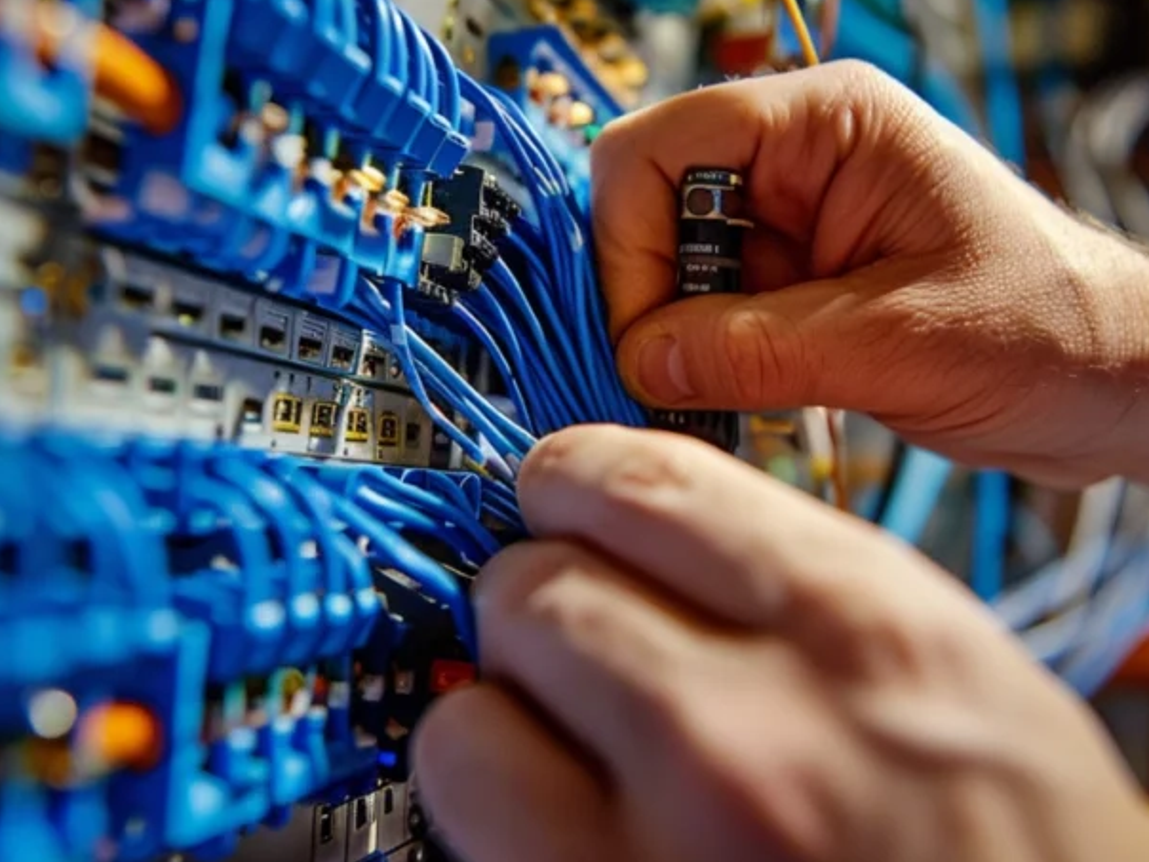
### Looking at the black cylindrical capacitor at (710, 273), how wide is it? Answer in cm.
Around 1.6 centimeters.

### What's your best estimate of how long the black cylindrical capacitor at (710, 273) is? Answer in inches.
Around 2.6 inches.

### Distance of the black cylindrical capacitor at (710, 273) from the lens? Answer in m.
Around 0.264 meters.

